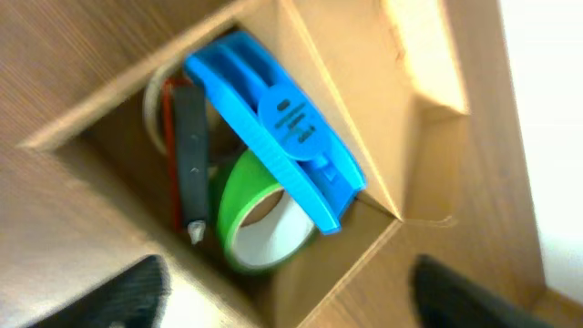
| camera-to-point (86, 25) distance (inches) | 7.7 |
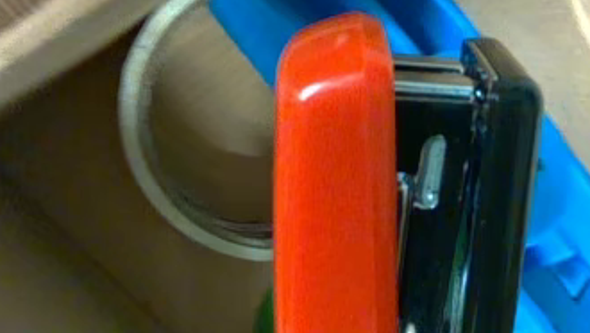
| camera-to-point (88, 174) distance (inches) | 7.7 |
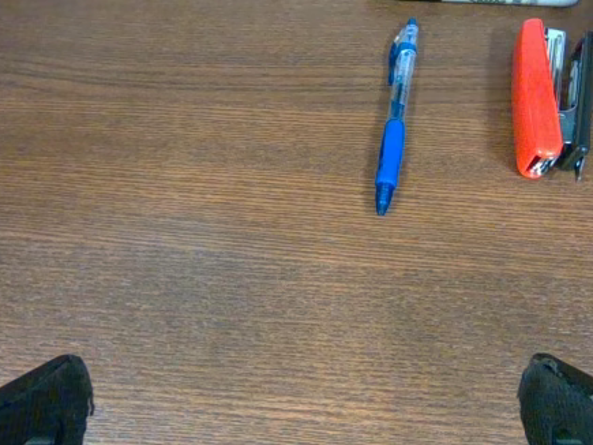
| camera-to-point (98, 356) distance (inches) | 8.1 |
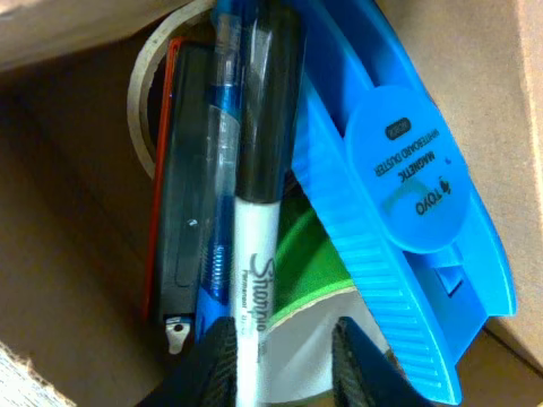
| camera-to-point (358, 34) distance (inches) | 4.7 |
